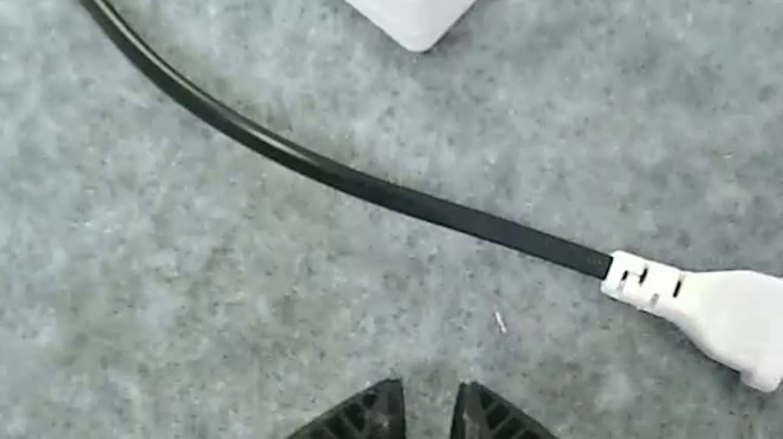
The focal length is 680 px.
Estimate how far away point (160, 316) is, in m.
0.133
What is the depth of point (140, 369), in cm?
13.2
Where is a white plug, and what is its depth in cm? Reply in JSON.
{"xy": [744, 316], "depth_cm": 13.5}
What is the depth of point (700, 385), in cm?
14.6
